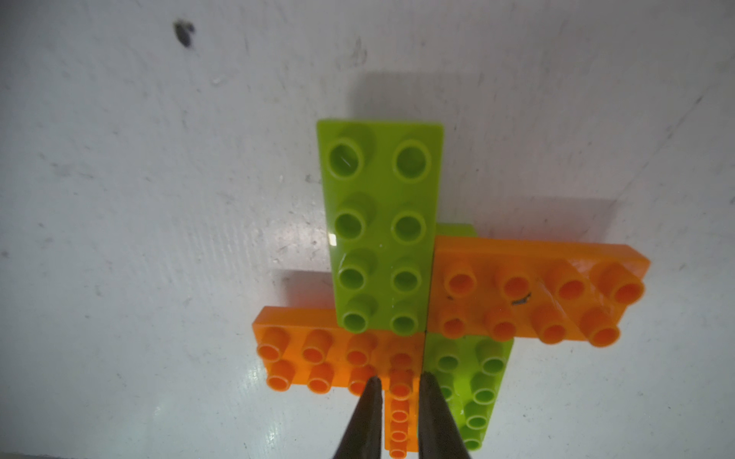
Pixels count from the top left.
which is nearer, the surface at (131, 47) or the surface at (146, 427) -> The surface at (131, 47) is closest.
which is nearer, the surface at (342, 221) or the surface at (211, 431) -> The surface at (342, 221) is closest.
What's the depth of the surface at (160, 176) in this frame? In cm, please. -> I'd say 9.2 centimetres.
